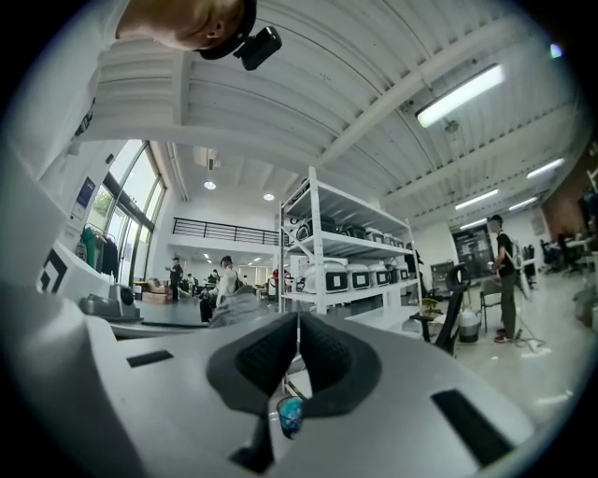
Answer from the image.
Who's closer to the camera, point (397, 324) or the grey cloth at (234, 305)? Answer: the grey cloth at (234, 305)
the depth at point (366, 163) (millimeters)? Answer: 2054 millimeters
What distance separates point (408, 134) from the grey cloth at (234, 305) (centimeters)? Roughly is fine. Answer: 254 centimeters
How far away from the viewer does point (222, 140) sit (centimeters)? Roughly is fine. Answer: 129 centimeters
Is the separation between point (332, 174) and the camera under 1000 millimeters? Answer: no
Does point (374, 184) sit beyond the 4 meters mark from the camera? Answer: no
